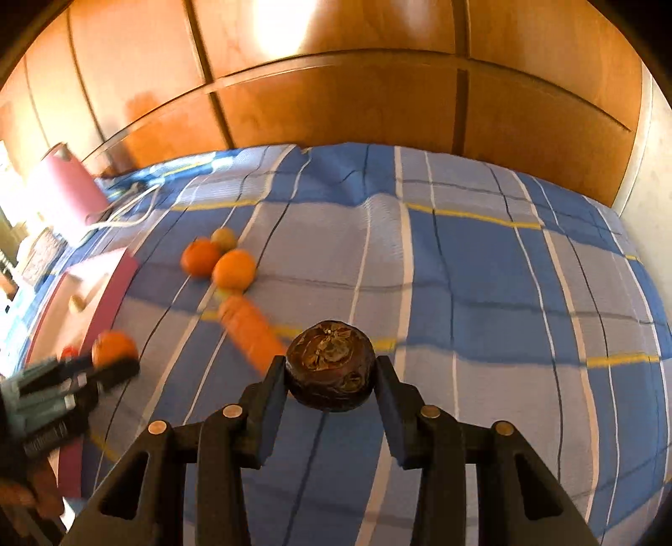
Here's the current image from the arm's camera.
> Using the camera axes x right, y down, z forward, what are the x, y, z coordinates of the carrot in cm?
(-5.4, 2.6, 16.5)
